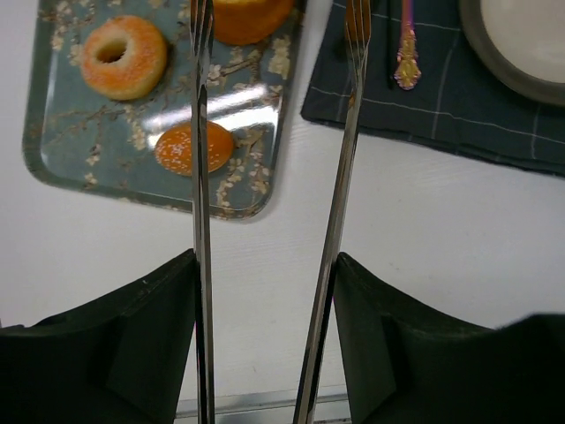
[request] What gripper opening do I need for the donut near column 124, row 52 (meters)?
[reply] about 0.086 meters
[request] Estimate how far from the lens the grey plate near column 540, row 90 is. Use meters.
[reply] about 0.322 meters
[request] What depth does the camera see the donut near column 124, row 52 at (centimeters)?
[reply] about 36.1 centimeters
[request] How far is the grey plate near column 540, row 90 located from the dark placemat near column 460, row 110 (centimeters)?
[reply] about 6.9 centimeters
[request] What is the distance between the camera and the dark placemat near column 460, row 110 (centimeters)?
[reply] about 34.7 centimeters
